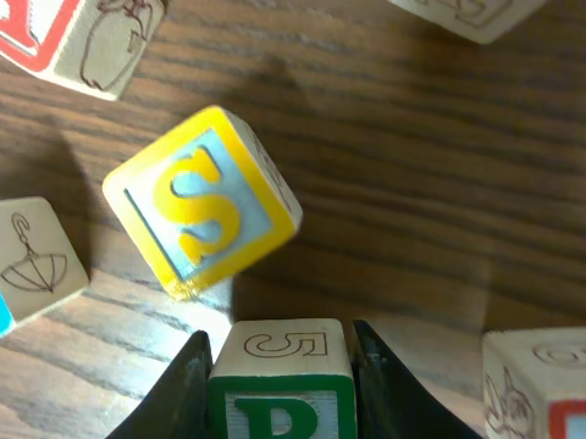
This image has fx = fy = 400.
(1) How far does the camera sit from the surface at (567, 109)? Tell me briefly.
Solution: Close to 99 mm.
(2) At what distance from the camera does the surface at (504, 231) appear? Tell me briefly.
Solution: About 103 mm.
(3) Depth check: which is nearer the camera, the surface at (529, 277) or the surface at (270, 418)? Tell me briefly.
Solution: Pretty sure it's the surface at (270, 418).
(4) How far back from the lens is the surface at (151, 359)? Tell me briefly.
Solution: The camera is 114 mm from the surface at (151, 359).
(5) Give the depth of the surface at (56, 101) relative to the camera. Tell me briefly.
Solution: Its depth is about 106 mm.
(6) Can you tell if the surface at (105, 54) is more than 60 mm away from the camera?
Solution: yes
